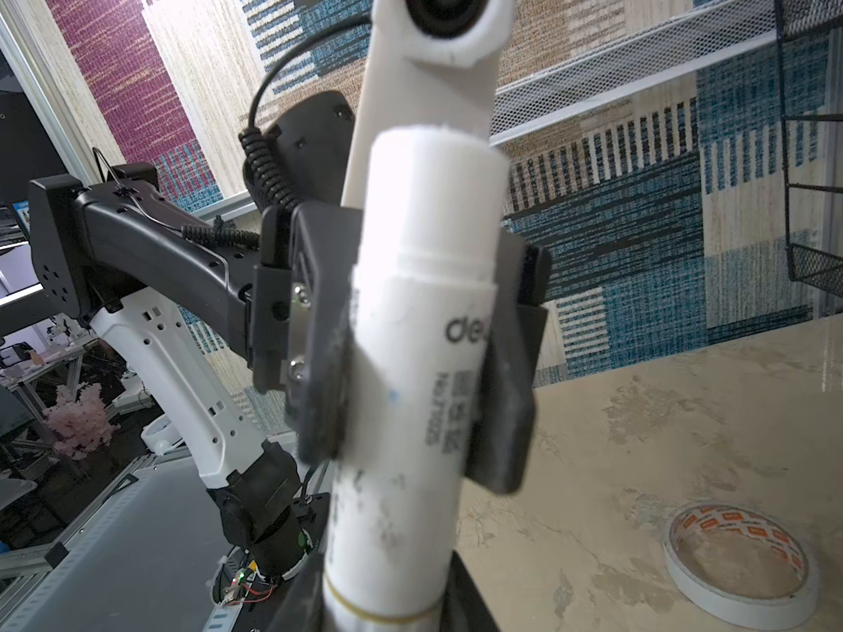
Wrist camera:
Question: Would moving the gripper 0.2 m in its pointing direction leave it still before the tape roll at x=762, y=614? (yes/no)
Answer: no

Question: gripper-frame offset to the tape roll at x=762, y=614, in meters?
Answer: 0.263 m to the right; 0.188 m down; 0.104 m forward.

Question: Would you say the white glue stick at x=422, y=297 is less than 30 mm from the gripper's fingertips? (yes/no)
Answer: no

